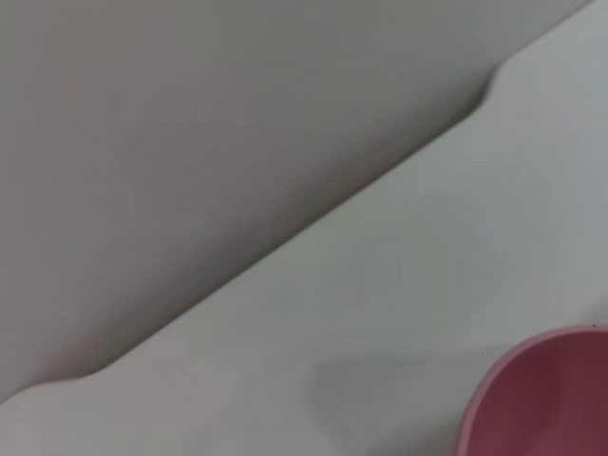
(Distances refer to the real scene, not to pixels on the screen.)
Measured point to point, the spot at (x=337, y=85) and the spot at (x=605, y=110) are 7.1 in apart.
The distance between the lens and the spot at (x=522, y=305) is 12.7 in.
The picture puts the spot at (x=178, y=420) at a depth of 13.1 in.
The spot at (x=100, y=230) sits 12.9 in from the camera.
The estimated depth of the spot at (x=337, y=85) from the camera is 14.1 in.
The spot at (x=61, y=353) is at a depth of 14.6 in.
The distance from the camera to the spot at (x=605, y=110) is 15.2 in.
